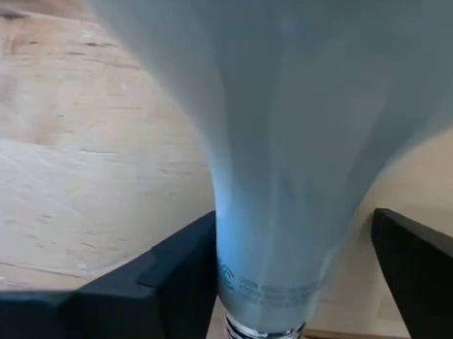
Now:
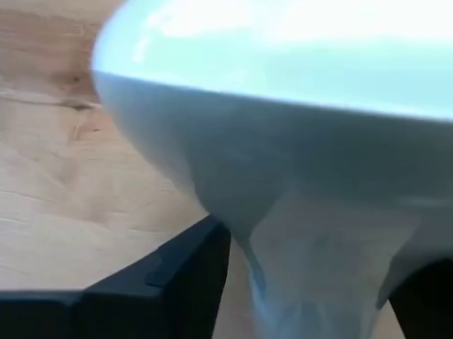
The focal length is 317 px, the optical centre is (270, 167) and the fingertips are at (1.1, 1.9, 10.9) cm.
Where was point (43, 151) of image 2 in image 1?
out of view
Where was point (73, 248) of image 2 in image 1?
[20, 173]
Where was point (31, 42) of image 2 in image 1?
out of view
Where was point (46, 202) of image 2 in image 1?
out of view
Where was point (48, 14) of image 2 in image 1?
out of view
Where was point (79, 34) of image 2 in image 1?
out of view
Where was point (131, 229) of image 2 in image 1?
[81, 150]
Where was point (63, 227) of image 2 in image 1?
[7, 150]
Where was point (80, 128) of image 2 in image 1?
[14, 40]
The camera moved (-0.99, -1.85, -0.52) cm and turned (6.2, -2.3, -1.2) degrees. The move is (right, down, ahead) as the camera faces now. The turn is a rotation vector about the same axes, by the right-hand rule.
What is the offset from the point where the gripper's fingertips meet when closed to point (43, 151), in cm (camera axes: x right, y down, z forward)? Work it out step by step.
In image 1: out of view, so can't triangulate
Depth ≈ 12.2 cm
Right of the camera ≈ -8.9 cm
Down from the camera ≈ -0.6 cm
Offset = (right, down, depth) - fingertips = (-8.9, -0.6, 12.2) - (1.1, 1.9, 10.9) = (-10.0, -2.5, 1.3) cm
Would closing now pinch that exact spot? no
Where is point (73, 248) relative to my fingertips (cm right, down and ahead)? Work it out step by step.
In image 1: (20, 173)
Lens distortion: small
With the camera's turn undone = (20, 173) rotated by (-6.2, 2.3, 1.2) degrees = (38, 202)
Shift in y = 202 - 248 = -46 px
Pixels from centre = 202 - 167 = 35 px
Depth = (focal length · move down - pixels from centre · move ahead) / shift = (317 · (-1.85) - 35 · (-0.52)) / (-46) = (-586.45 - (-18.2)) / (-46) = -568.25 / (-46) = 12.4 cm
Right of the camera ≈ -7.9 cm
Down from the camera ≈ 3.2 cm
Offset = (right, down, depth) - fingertips = (-7.9, 3.2, 12.4) - (1.1, 1.9, 10.9) = (-9.0, 1.3, 1.5) cm
Would closing now pinch that exact spot? no
